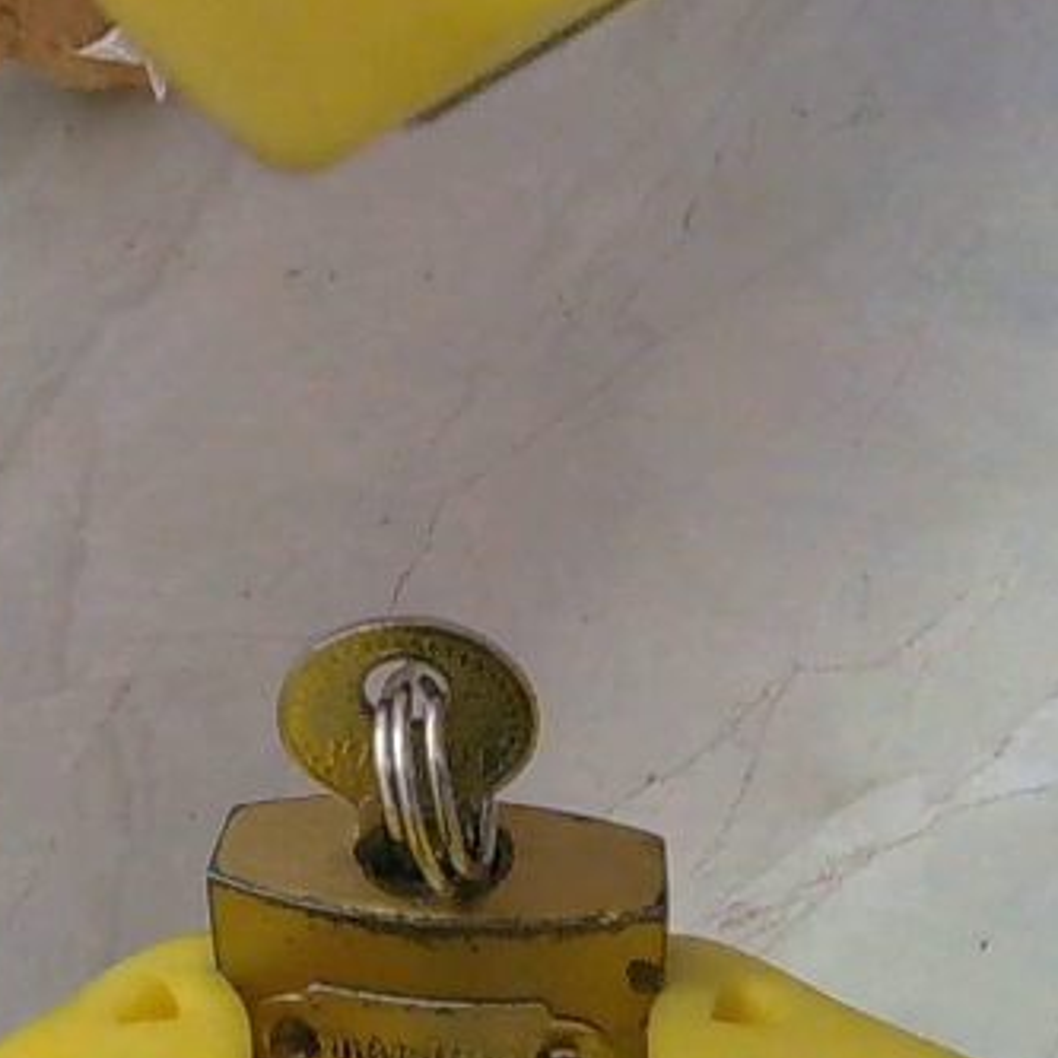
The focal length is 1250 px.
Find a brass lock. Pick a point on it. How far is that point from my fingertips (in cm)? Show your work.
Where the fingertips would meet: at (453, 1026), depth ≈ 9.3 cm
Brass lock: at (449, 1008), depth ≈ 7.8 cm
Ahead = object depth - fingertip depth = 7.8 - 9.3 = -1.5 cm
Right of the fingertips ≈ 0.0 cm
Down from the fingertips ≈ -0.7 cm
Total distance = √(ahead² + right² + down²) = √((-1.5)² + 0.0² + (-0.7)²) = 1.7 cm
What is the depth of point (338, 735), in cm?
8.6
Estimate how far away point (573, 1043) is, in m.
0.079
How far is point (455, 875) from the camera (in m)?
0.081
